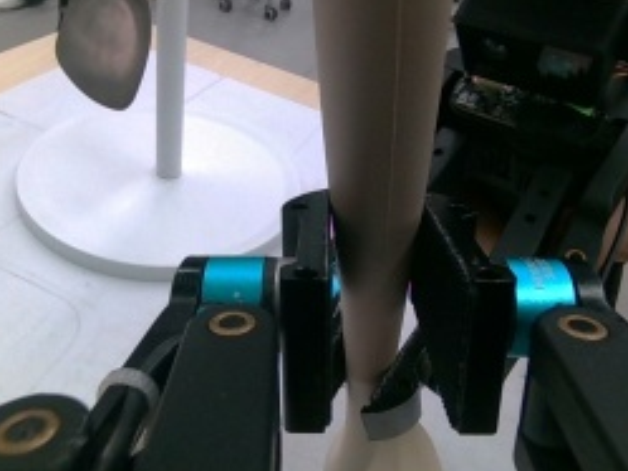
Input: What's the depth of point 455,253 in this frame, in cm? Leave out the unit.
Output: 8.3
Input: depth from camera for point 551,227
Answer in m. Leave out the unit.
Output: 0.152
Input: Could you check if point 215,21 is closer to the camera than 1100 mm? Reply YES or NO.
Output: NO.
